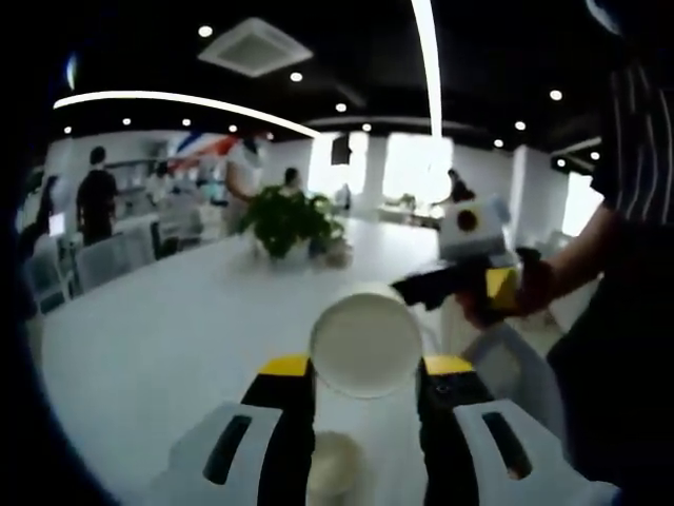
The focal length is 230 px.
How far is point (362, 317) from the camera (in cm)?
10.6
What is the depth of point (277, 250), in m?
0.79
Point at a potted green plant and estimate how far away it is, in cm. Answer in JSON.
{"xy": [298, 221], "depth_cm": 77.0}
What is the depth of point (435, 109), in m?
3.07
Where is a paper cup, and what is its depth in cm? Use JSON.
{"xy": [365, 347], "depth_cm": 10.2}
